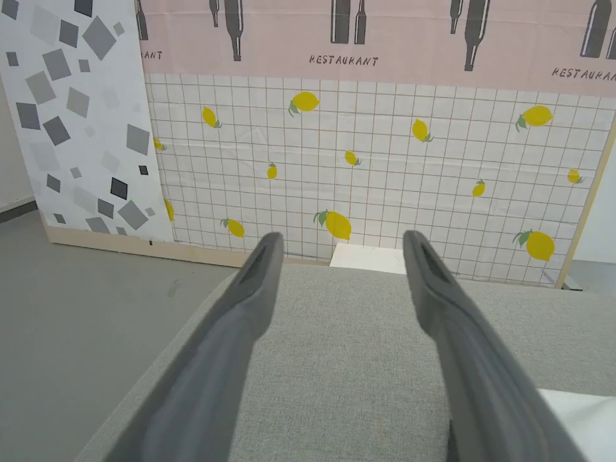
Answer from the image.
extra camera distance the point at (41, 77) compared to the point at (468, 131): 197 mm
proximity winner the point at (330, 257) vs the lemon-patterned partition near (369, 160): the lemon-patterned partition near (369, 160)
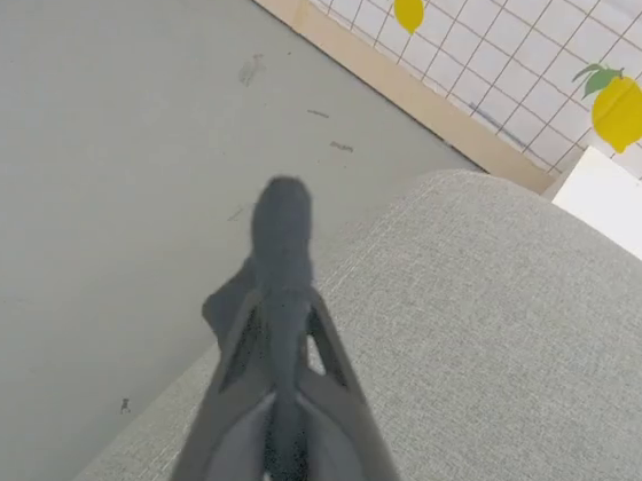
extra camera distance the point at (370, 57) compared to the point at (634, 172): 151 mm
proximity winner the point at (561, 71) vs the point at (91, 373): the point at (91, 373)
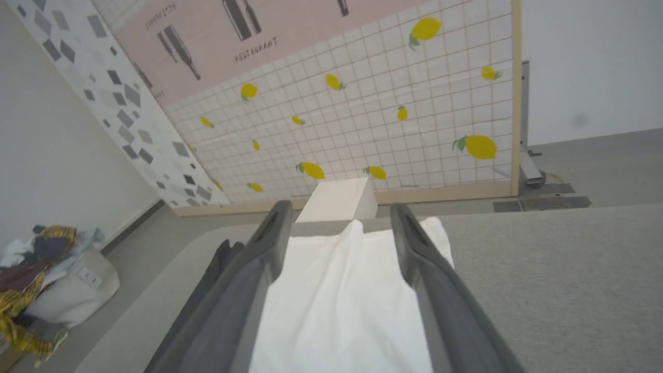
proximity winner the point at (100, 283) vs the white cloth near (336, 300): the white cloth near (336, 300)
